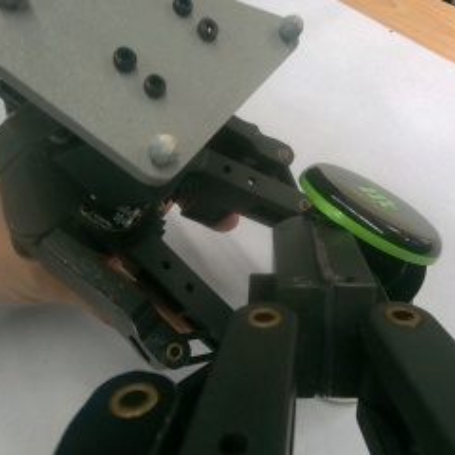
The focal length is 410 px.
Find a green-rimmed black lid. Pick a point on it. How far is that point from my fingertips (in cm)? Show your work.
Where the fingertips would meet: at (303, 251), depth ≈ 11.2 cm
Green-rimmed black lid: at (372, 213), depth ≈ 12.4 cm
Ahead = object depth - fingertip depth = 12.4 - 11.2 = 1.2 cm
Right of the fingertips ≈ 2.2 cm
Down from the fingertips ≈ -1.1 cm
Total distance = √(ahead² + right² + down²) = √(1.2² + 2.2² + (-1.1)²) = 2.7 cm
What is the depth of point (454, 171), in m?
0.261
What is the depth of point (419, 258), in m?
0.123
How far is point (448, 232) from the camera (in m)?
0.236
